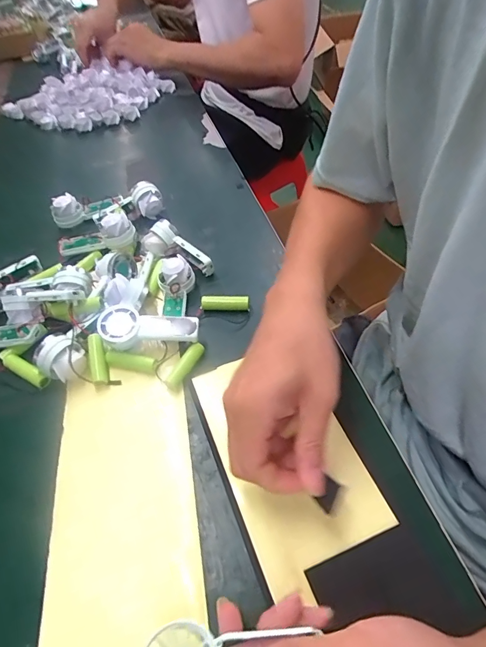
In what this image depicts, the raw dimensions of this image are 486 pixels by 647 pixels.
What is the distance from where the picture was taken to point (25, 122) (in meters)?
0.710

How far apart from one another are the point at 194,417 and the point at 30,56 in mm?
1012

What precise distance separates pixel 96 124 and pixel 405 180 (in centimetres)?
59.5

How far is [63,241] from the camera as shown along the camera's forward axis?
468 millimetres

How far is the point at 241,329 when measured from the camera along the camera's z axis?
40.2cm

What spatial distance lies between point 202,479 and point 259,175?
902mm

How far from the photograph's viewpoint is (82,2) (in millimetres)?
1129

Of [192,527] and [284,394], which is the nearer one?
[284,394]

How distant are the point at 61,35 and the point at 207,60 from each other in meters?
0.491

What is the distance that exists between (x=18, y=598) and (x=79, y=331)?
215mm

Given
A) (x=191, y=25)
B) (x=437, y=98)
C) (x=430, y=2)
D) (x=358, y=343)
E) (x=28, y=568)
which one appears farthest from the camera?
(x=191, y=25)

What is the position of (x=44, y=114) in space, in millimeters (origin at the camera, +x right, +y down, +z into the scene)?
(-354, -373, 703)

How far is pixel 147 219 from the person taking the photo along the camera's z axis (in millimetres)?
516

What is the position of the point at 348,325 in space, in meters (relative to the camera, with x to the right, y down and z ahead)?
(0.136, 0.003, 0.506)

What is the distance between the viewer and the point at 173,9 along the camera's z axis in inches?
48.33

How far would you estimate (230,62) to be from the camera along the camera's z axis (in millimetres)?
711

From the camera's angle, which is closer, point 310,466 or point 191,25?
point 310,466

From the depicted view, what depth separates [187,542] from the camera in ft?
0.928

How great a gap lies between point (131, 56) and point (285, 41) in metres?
0.297

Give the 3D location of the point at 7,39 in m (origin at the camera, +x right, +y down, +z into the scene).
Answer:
(-0.530, -0.639, 0.884)

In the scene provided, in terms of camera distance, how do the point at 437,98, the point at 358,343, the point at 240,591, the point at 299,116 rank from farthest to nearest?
the point at 299,116, the point at 358,343, the point at 240,591, the point at 437,98

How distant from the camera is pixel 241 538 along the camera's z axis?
0.938ft
